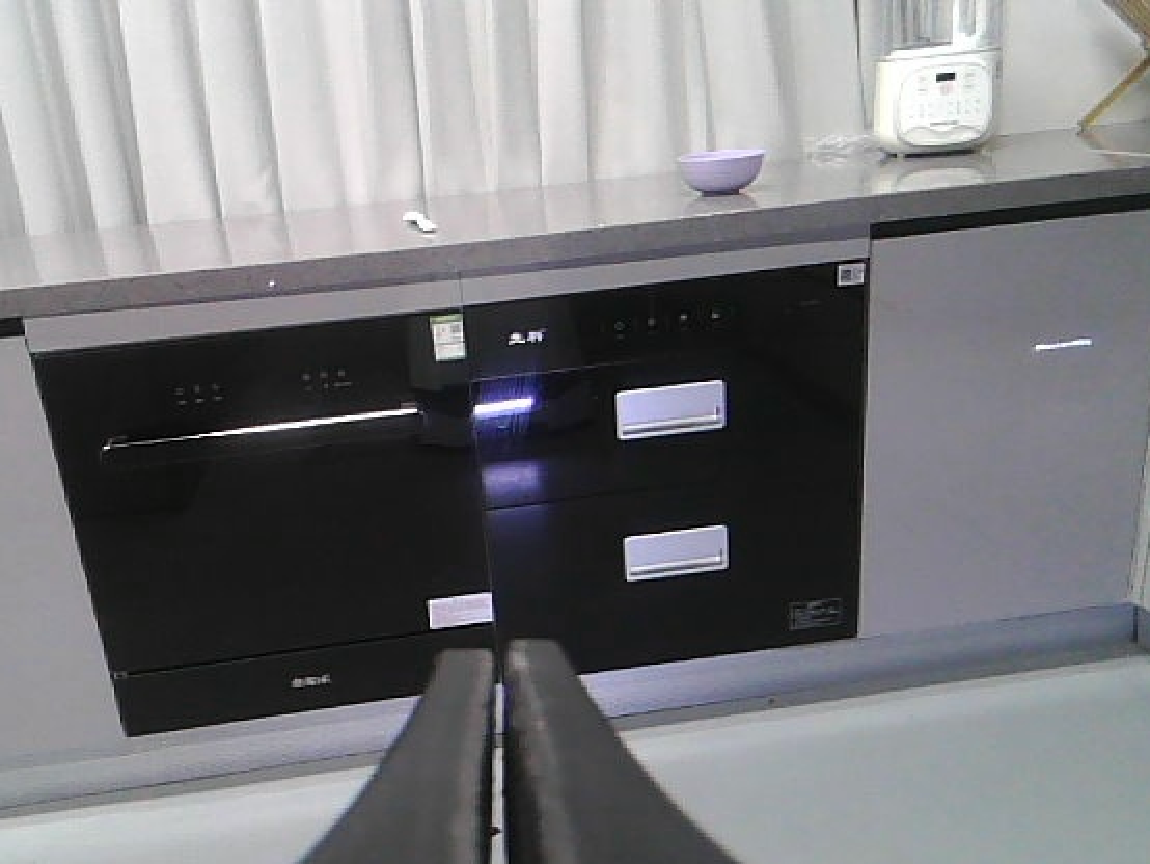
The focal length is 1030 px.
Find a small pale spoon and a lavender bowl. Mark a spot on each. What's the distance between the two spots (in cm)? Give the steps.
Small pale spoon: pixel (416, 219), depth ≈ 160.8 cm
Lavender bowl: pixel (721, 169), depth ≈ 155.2 cm
Offset in the image plane ≈ 46.8 cm
Depth offset = 160.8 - 155.2 = 5.6 cm
Total distance = √(offset in the image plane² + depth offset²) = √(46.8² + 5.6²) = 47.1 cm
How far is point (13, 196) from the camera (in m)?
1.96
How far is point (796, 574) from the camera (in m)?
1.65
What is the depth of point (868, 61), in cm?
198.7
